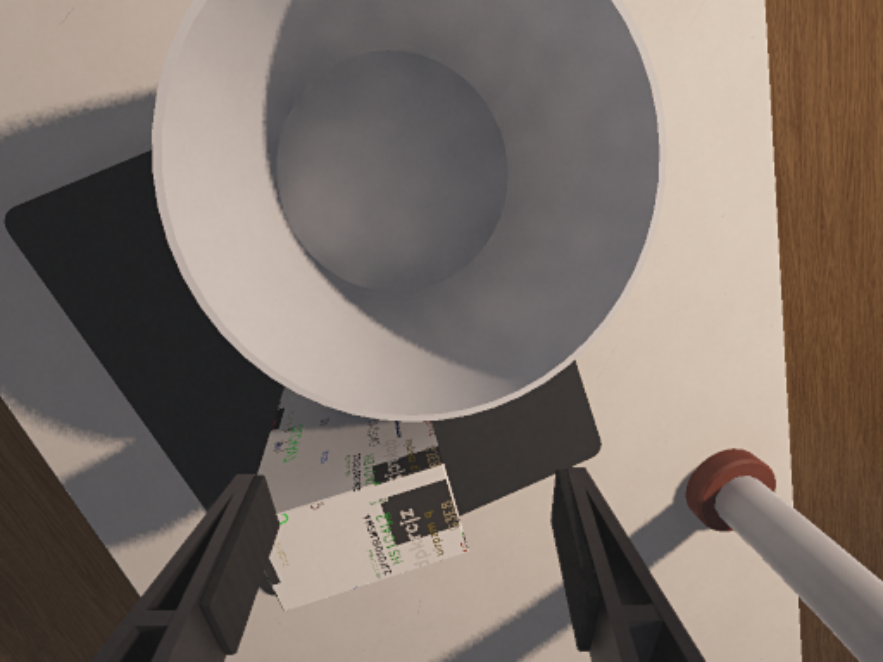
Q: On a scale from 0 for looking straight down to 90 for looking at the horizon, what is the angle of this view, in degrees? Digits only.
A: 21
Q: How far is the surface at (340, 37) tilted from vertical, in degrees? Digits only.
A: 7
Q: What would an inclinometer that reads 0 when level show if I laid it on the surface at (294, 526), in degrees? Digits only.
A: 0
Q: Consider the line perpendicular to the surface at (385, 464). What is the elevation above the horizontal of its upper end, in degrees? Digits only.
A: 0
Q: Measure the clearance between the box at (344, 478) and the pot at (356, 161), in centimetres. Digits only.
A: 1.2
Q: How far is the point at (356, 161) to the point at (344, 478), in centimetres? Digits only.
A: 24.0
